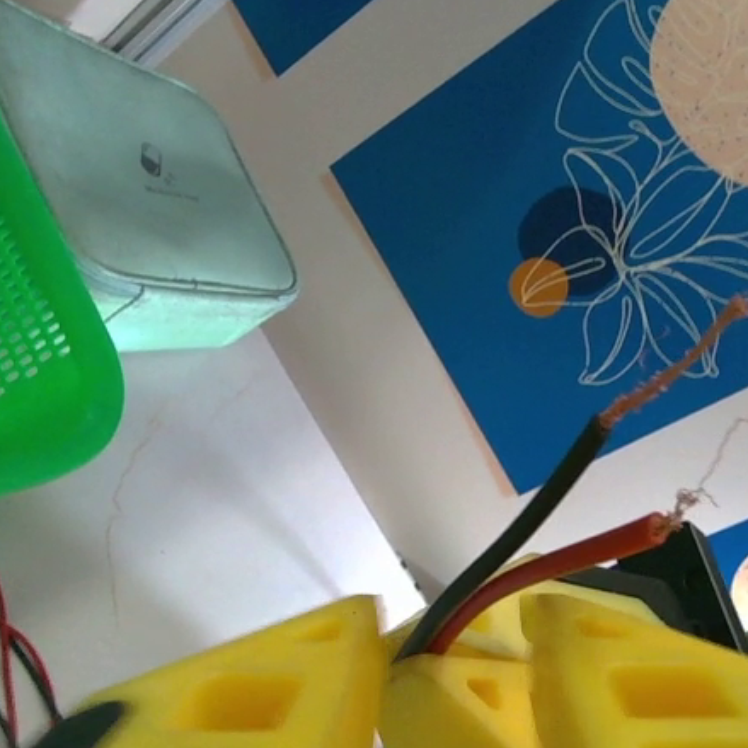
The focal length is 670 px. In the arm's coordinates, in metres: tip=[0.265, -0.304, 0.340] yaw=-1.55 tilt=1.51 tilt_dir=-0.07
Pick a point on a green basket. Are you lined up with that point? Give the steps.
Green basket: at (19, 404)
Spot straight below the gripper: (457, 628)
Gap right in the image ~ -0.036 m
Gap up in the image ~ 0.245 m
Image right, in the arm's axes = (cos(yaw), sin(yaw)) = (cos(-1.55), sin(-1.55)) = (0.021, -1.000)
Image up, in the arm's axes = (-sin(yaw), cos(yaw)) = (1.000, 0.021)
Move = gap right * image right + gap up * image up = -0.036 * (0.021, -1.000) + 0.245 * (1.000, 0.021) = (0.244, 0.041) m
Goal = tip + move = (0.265, -0.304) + (0.244, 0.041) = (0.509, -0.263) m
Length of the move = sqrt(0.244**2 + 0.041**2) = 0.247 m
Lined up (within 0.02 m)? 0.247 >= 0.02, so no
